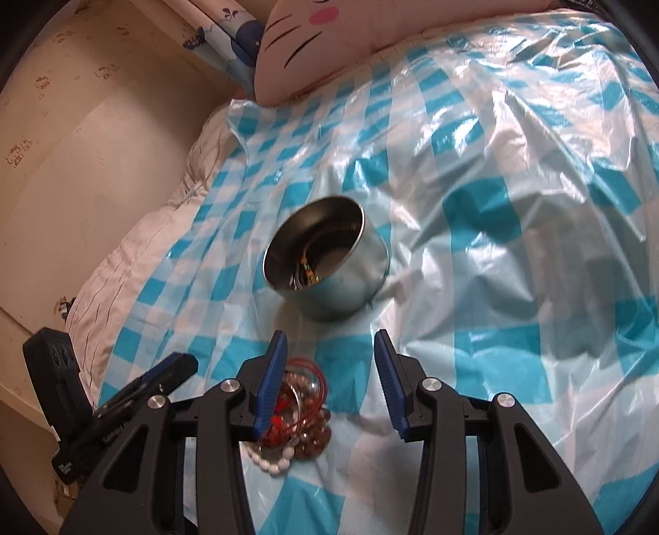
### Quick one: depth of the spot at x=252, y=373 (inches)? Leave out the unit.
3.5

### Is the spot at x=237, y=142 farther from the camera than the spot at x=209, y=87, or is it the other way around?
spot at x=209, y=87

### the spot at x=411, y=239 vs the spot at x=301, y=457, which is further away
spot at x=411, y=239

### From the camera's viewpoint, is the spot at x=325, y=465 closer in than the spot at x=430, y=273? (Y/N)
Y

